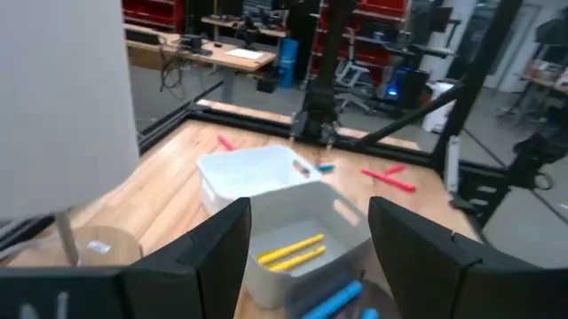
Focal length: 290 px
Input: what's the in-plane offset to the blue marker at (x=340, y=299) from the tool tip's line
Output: Correction is 5.9 centimetres to the right and 24.0 centimetres down.
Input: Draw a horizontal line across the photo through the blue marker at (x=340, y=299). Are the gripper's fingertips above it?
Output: Yes.
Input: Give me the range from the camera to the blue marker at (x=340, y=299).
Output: Depth: 37.1 centimetres.
